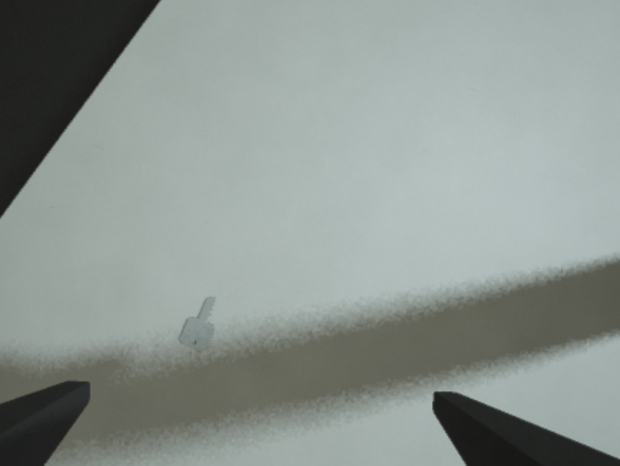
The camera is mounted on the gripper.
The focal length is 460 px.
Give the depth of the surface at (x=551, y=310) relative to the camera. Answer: Approx. 398mm.
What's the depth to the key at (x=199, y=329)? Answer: Approx. 370mm.
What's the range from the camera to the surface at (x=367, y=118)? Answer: Approx. 389mm.
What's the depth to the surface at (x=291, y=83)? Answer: Approx. 384mm.
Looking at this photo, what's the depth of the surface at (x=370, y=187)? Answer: Approx. 388mm.
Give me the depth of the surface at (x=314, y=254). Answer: Approx. 383mm.
